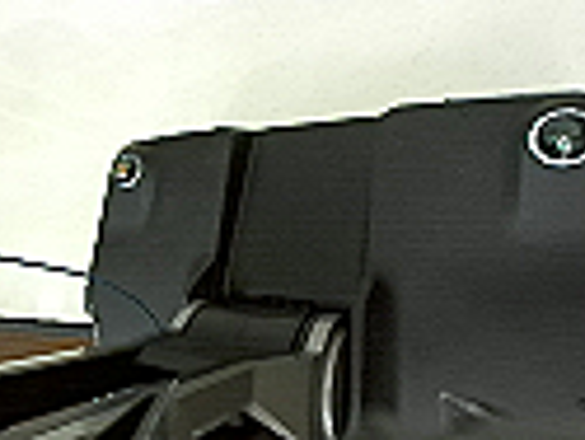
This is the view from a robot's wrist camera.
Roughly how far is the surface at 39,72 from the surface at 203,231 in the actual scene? Looks like 40.0 in.
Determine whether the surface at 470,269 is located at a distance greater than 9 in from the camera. Yes
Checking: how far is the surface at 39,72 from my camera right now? The surface at 39,72 sits about 47.3 in away.
